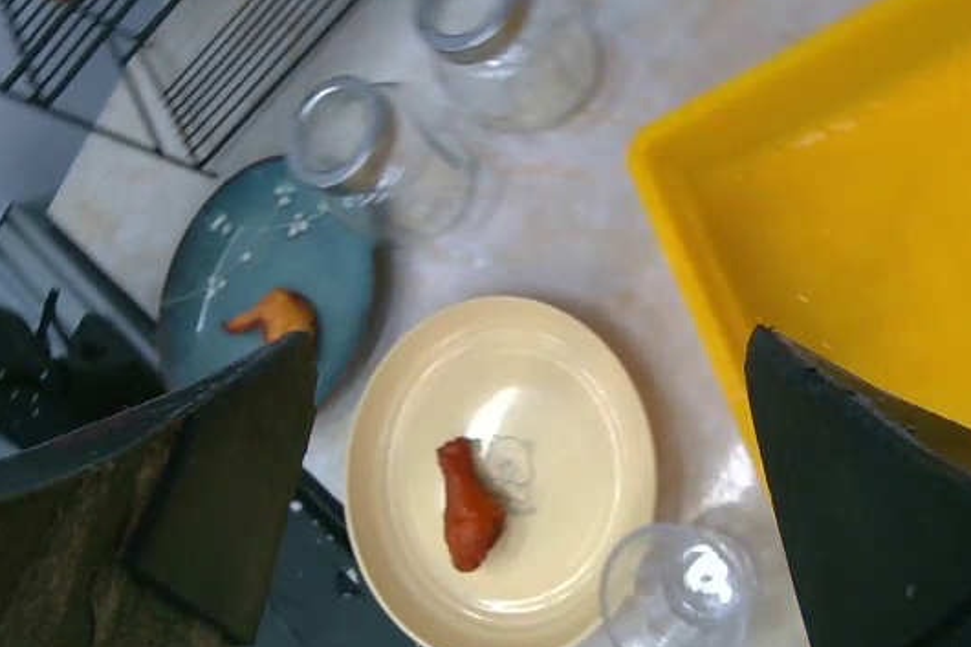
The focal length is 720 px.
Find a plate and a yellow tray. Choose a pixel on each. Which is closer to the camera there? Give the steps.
Plate: at (508, 372), depth ≈ 43.1 cm
Yellow tray: at (907, 193), depth ≈ 36.5 cm
Depths: 36.5 < 43.1
Closer: yellow tray
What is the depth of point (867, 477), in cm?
9.5
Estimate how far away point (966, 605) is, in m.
0.073
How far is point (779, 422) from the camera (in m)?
0.128
